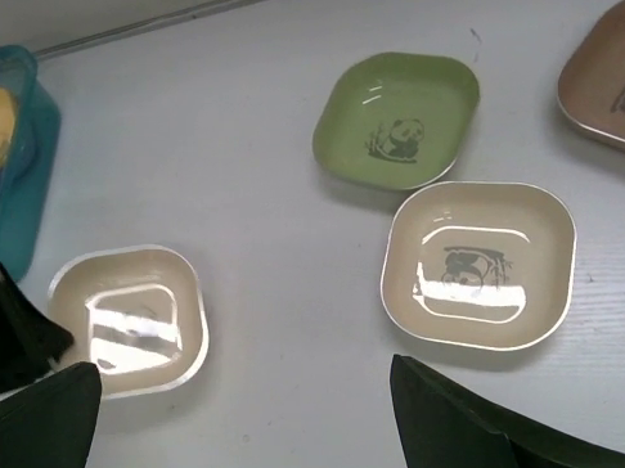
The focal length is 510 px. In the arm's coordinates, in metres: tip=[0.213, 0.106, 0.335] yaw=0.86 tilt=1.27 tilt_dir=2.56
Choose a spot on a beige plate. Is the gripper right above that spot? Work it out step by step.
Beige plate: pixel (479, 269)
Going straight down, the gripper lands at: (403, 455)
Error right in the picture ~ 0.081 m
Error up in the picture ~ 0.151 m
Picture right, in the arm's axes = (cos(yaw), sin(yaw)) = (cos(0.86), sin(0.86)) = (0.652, 0.758)
Picture up, in the arm's axes = (-sin(yaw), cos(yaw)) = (-0.758, 0.652)
Move = error right * picture right + error up * picture up = 0.081 * (0.652, 0.758) + 0.151 * (-0.758, 0.652) = (-0.062, 0.160) m
Target = tip + move = (0.213, 0.106) + (-0.062, 0.160) = (0.151, 0.266) m
Distance to move = sqrt((-0.062)**2 + 0.160**2) = 0.172 m
Lined up (within 0.02 m)? 0.172 >= 0.02, so no
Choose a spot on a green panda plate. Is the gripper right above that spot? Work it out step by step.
Green panda plate: pixel (398, 113)
Going straight down, the gripper lands at: (403, 455)
Error right in the picture ~ 0.033 m
Error up in the picture ~ 0.328 m
Picture right, in the arm's axes = (cos(yaw), sin(yaw)) = (cos(0.86), sin(0.86)) = (0.652, 0.758)
Picture up, in the arm's axes = (-sin(yaw), cos(yaw)) = (-0.758, 0.652)
Move = error right * picture right + error up * picture up = 0.033 * (0.652, 0.758) + 0.328 * (-0.758, 0.652) = (-0.227, 0.239) m
Target = tip + move = (0.213, 0.106) + (-0.227, 0.239) = (-0.014, 0.345) m
Distance to move = sqrt((-0.227)**2 + 0.239**2) = 0.330 m
Lined up (within 0.02 m)? 0.330 >= 0.02, so no
